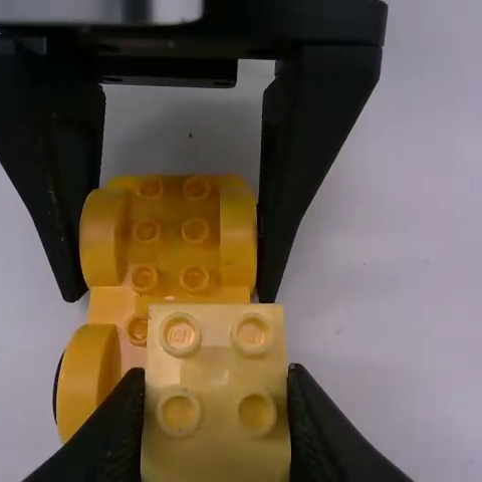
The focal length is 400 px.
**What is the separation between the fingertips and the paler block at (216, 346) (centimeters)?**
1.2 cm

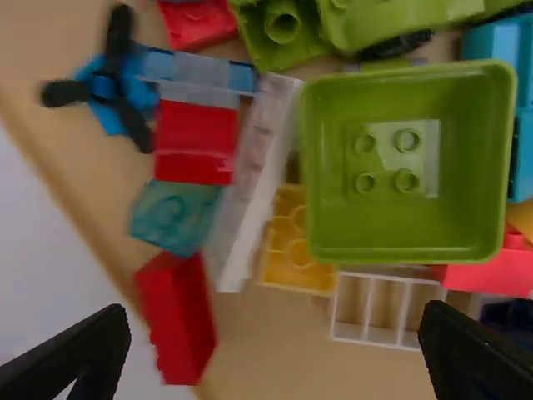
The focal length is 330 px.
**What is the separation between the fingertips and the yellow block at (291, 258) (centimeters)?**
4.8 cm

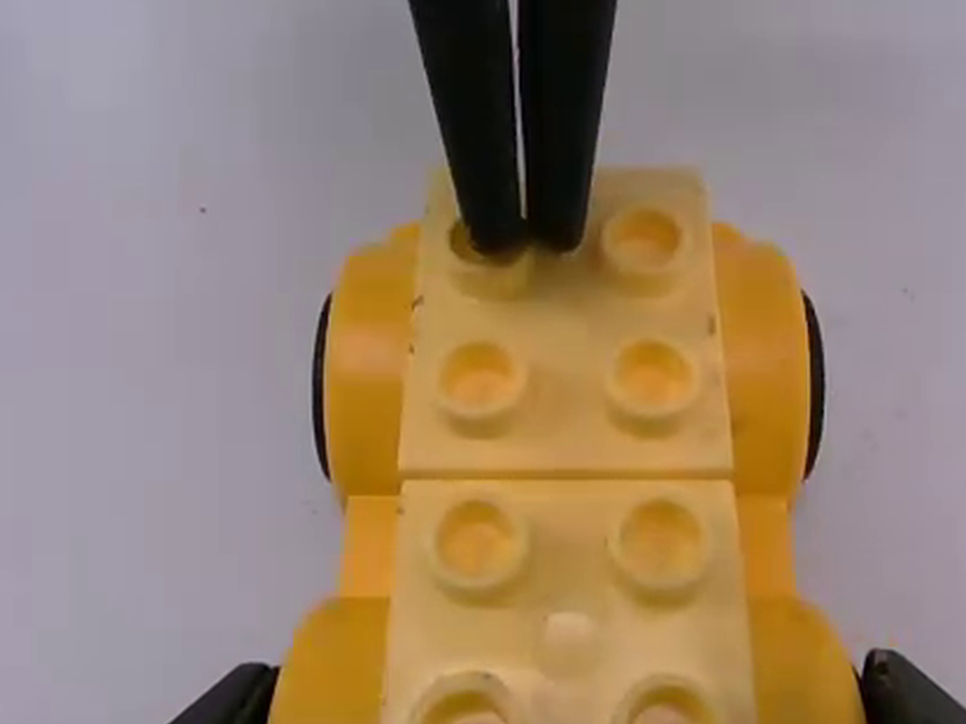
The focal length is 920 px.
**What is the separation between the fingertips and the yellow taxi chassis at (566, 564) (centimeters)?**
2.3 cm

